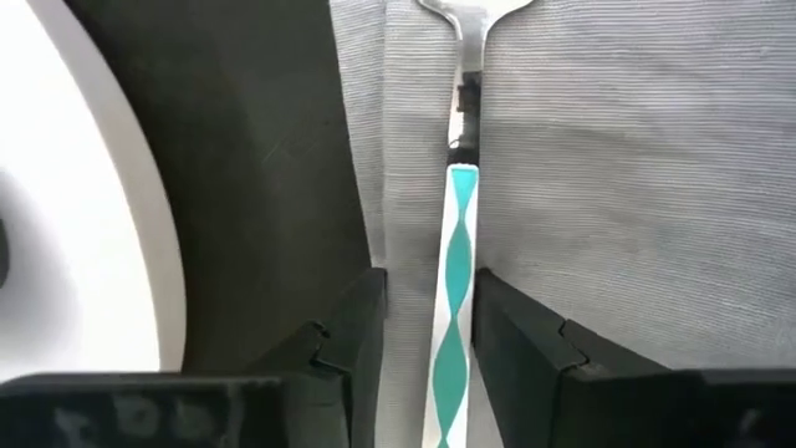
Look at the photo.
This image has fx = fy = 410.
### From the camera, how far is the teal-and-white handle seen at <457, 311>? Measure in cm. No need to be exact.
The camera is 10 cm from the teal-and-white handle seen at <457, 311>.

